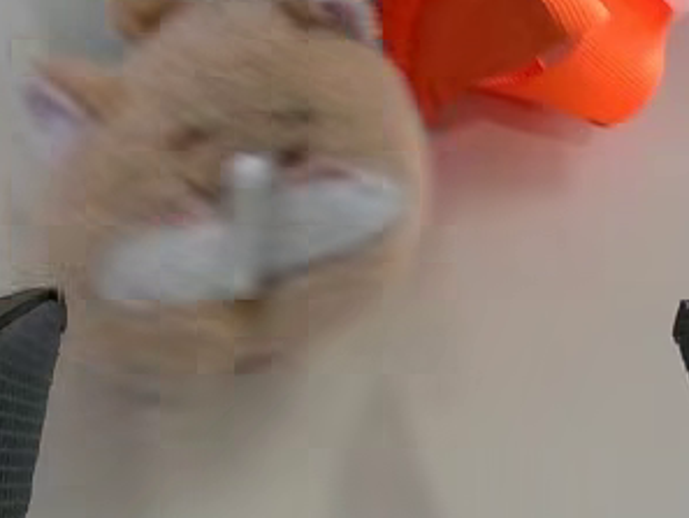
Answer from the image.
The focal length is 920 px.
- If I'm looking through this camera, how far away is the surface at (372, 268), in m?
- 0.144m
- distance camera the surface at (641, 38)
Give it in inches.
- 7.9in
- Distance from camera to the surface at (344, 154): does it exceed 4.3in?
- yes
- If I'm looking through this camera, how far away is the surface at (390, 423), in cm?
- 17.5cm
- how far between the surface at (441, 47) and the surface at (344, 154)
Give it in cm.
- 5.8cm
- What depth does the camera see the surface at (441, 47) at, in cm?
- 18.5cm
